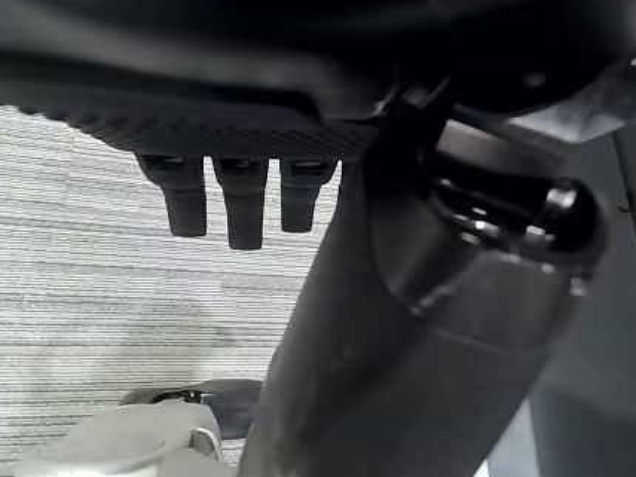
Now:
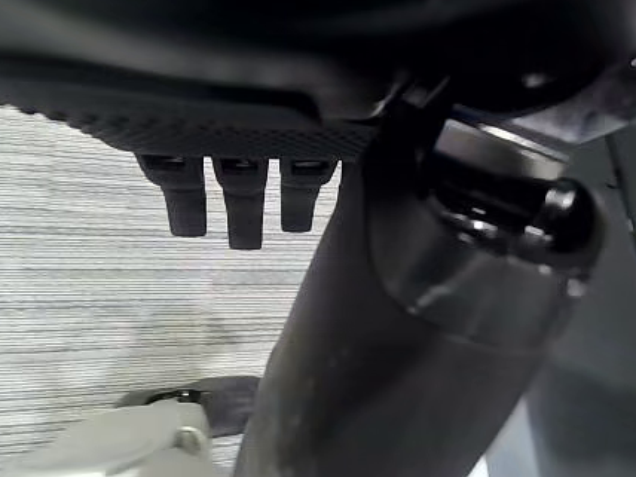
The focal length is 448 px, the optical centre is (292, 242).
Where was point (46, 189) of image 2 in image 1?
[63, 184]
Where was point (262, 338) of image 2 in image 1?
[263, 342]
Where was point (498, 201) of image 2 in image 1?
on the gripper
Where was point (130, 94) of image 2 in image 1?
on the gripper
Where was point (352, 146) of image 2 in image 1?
on the gripper
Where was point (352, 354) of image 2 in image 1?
on the gripper
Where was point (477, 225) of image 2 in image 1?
on the gripper
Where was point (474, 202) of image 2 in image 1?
on the gripper
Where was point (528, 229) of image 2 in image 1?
on the gripper
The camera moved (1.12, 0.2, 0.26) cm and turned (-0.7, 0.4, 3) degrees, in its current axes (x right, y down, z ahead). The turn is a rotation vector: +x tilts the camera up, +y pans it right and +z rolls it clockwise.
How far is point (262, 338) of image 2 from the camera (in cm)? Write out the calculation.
Match in image 1: (263, 342)
Lens distortion: small
With the camera's turn undone = (263, 342) rotated by (0.7, -0.4, -3) degrees = (265, 338)
Disparity in x = 265 - 262 = 3 px, too small to triangulate
Depth: about 59.9 cm
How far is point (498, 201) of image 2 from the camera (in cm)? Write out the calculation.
Match in image 1: it moves with the camera, so can't triangulate
Depth: about 6.8 cm
